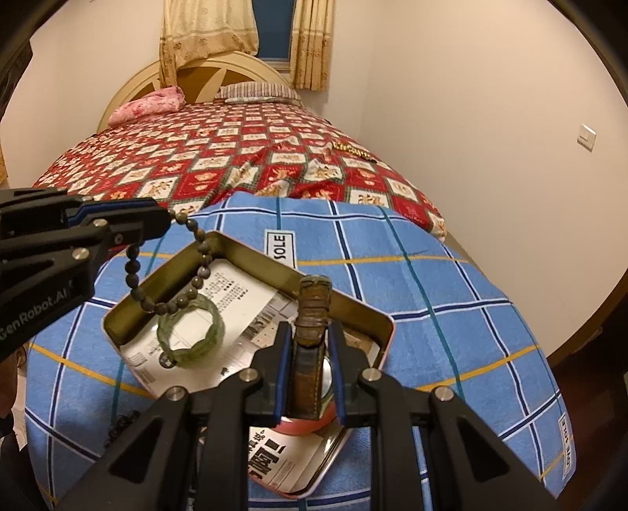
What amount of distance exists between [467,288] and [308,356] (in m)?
0.242

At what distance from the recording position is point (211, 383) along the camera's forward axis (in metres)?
0.164

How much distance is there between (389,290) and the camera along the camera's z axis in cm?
24.6

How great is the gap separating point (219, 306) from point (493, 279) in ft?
4.236

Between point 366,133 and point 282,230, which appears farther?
point 366,133

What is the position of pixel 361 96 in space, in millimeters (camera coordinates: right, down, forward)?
(527, -1636, 1834)

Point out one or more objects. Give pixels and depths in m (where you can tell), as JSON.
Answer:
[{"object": "worn brown leather strap", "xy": [310, 329], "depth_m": 0.114}, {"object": "glossy green bangle", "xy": [190, 335]}, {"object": "bead bracelet", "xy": [188, 267]}, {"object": "checked blue cloth", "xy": [431, 315], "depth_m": 0.223}, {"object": "tin", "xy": [251, 250], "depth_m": 0.215}]

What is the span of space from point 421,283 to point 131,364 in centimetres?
30.6

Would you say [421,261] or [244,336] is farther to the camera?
[421,261]

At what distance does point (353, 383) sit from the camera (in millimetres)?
74

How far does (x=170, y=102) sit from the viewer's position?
1186 mm

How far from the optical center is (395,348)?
0.660 ft

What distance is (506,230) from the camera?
0.849m

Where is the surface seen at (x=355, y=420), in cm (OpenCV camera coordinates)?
(1.5, 4.8, 6.3)

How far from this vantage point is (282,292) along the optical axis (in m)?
0.235

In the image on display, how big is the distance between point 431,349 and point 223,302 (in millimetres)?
204

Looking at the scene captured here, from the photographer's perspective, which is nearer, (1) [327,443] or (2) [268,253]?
(1) [327,443]

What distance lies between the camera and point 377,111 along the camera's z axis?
1.689 meters
